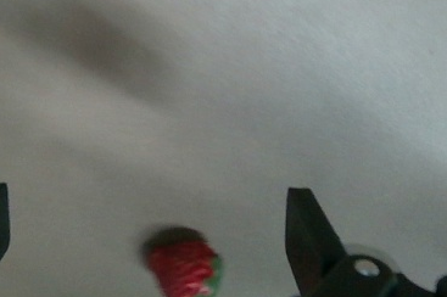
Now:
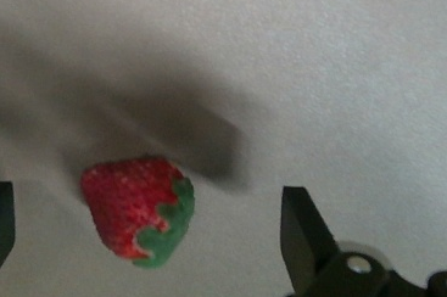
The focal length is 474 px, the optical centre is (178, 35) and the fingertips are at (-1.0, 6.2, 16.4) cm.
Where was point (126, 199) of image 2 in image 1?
[182, 277]
